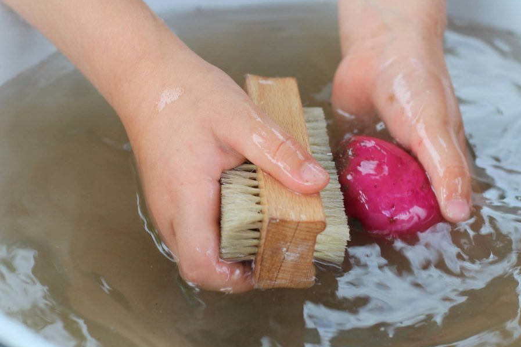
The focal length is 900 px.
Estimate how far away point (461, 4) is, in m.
0.575
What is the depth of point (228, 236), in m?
0.361
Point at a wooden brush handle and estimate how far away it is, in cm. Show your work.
Pixel: (281, 201)
Edge pixels: (277, 78), (290, 286)
Size in the image = sqrt((290 - 277)^2 + (286 - 78)^2) = 208 px
Actual size ≈ 8.4 cm
Depth = focal length * actual size / size in the image = 900 * 8.4 / 208 = 36.3 cm
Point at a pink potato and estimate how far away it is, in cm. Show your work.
Pixel: (385, 188)
Edge pixels: (341, 144), (426, 228)
Size in the image = sqrt((426 - 341)^2 + (228 - 144)^2) = 120 px
Actual size ≈ 5.3 cm
Depth = focal length * actual size / size in the image = 900 * 5.3 / 120 = 39.8 cm
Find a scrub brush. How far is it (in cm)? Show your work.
Pixel: (282, 208)
Edge pixels: (282, 286), (284, 78)
Size in the image = sqrt((284 - 282)^2 + (286 - 78)^2) = 208 px
Actual size ≈ 8.5 cm
Depth = focal length * actual size / size in the image = 900 * 8.5 / 208 = 36.8 cm
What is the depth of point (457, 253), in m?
0.408
